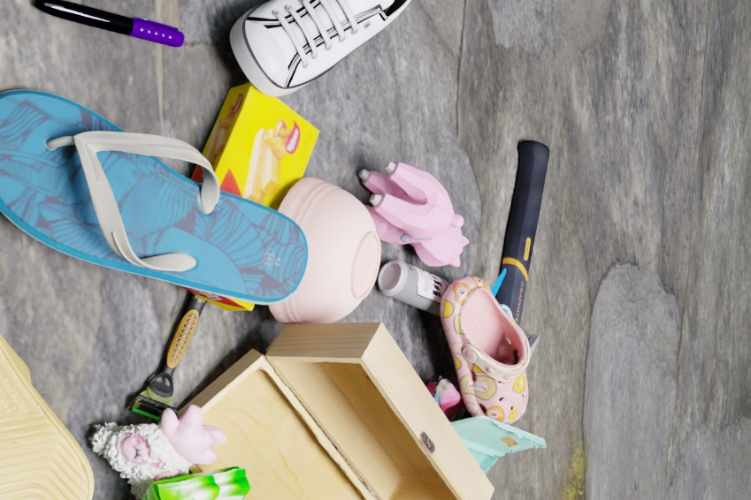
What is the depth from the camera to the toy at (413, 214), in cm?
89.1
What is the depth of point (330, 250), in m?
0.758
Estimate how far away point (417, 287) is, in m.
0.922
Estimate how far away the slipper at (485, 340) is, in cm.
93.8
